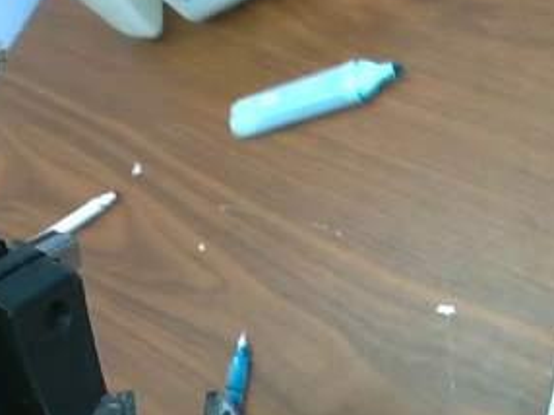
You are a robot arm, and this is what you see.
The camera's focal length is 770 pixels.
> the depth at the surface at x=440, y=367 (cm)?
Looks like 35.0cm.
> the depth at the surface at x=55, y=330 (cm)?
Looks like 17.1cm.
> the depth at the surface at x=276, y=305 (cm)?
Looks like 40.5cm.
